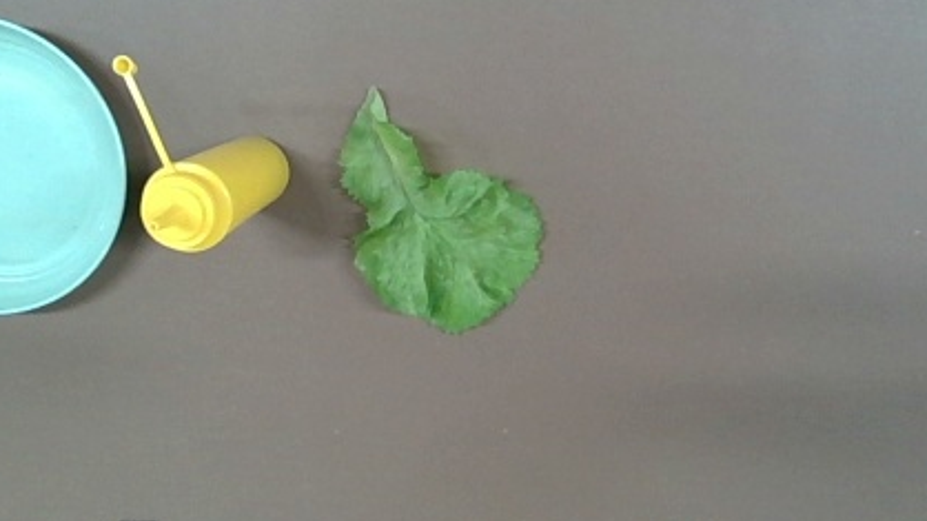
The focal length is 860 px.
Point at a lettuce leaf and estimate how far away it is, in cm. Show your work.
Location: (440, 233)
Edges: (339, 168), (515, 292)
Span in the image = sqrt((515 - 339)**2 + (292 - 168)**2) = 215 px
Physical span ~ 14.5 cm
Depth = focal length * physical span / span in the image = 860 * 14.5 / 215 = 58.0 cm
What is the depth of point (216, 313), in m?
0.60
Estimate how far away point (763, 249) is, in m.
0.58
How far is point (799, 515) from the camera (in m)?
0.62
